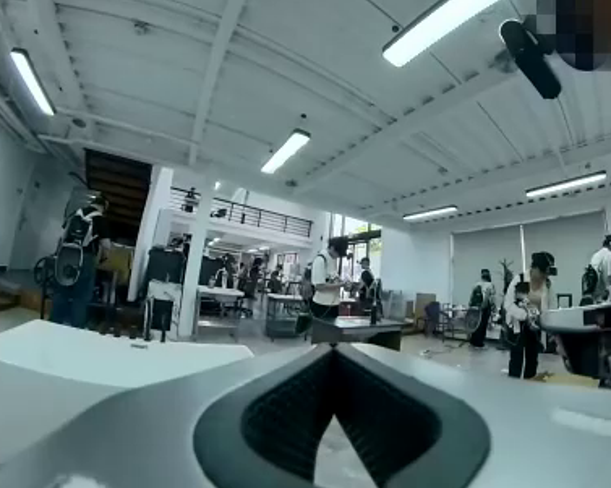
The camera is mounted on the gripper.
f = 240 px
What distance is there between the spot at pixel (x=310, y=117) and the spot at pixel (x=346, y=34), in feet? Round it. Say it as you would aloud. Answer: Four feet.
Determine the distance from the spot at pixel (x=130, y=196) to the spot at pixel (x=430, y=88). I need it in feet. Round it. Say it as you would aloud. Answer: Seventeen feet.
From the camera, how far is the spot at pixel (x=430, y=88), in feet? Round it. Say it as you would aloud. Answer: Six feet.
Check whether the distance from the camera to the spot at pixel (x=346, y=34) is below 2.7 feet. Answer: No.
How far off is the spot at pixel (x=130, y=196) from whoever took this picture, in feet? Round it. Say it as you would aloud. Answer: Fourteen feet.
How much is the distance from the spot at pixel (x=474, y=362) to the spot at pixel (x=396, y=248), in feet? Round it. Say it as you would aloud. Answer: Nine feet.
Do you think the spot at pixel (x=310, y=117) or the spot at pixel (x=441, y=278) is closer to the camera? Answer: The spot at pixel (x=310, y=117).
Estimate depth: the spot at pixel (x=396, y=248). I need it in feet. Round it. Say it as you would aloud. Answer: Seventeen feet.
